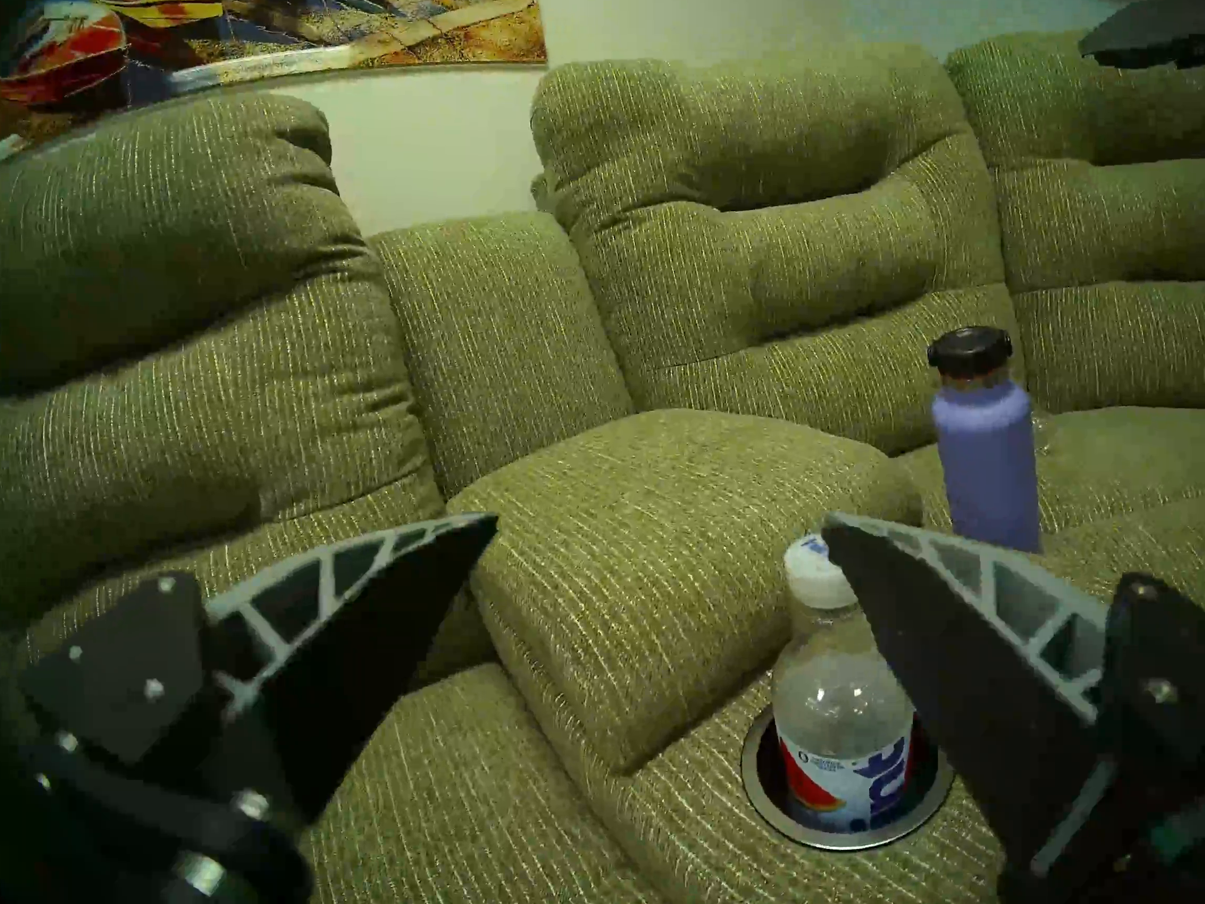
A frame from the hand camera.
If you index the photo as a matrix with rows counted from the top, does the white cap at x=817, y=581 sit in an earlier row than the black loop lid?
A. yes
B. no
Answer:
B.
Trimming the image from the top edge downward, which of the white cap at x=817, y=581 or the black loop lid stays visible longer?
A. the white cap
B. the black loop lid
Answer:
A.
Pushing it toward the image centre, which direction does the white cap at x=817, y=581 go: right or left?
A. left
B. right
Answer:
A.
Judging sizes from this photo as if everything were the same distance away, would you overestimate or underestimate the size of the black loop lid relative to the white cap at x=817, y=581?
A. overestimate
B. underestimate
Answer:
B.
